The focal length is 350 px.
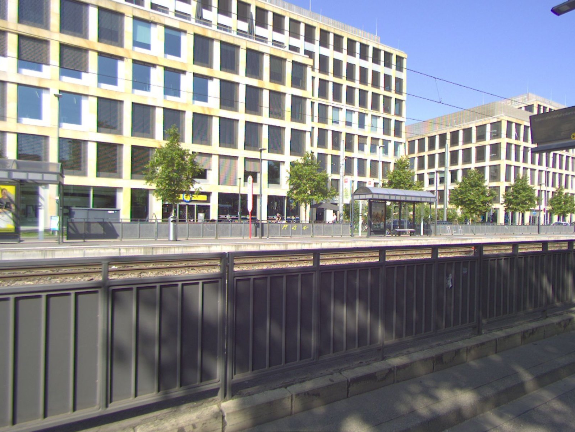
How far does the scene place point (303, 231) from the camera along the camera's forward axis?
2037 centimetres

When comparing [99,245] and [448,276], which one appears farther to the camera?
[99,245]

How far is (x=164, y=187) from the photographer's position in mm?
26727

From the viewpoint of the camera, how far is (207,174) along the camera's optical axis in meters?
36.1

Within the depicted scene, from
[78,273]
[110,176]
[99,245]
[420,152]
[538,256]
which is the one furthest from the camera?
[420,152]

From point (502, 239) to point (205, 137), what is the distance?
90.4ft

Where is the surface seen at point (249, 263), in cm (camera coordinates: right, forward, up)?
(-120, 1140, -146)

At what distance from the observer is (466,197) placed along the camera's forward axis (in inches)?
1826

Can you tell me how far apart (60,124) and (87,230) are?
1984 centimetres

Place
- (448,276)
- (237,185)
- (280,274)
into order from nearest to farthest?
(448,276) < (280,274) < (237,185)

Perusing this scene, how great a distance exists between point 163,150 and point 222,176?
1025 cm

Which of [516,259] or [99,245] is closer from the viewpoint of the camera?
[516,259]

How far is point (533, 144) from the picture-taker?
7.59 m

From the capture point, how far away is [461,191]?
150 ft

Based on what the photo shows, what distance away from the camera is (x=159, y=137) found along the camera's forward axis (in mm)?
33471

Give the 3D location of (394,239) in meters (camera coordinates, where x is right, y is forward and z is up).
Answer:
(5.47, 17.99, -1.16)

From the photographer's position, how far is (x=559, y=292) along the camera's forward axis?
15.3 ft

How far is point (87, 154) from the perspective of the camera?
3076 centimetres

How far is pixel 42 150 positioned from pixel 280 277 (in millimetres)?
31148

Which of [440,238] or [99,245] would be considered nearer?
[99,245]

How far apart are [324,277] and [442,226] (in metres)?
22.9

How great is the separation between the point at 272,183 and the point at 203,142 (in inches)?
339

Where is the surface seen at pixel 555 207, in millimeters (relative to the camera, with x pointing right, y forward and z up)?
(45434, 58557, 1444)
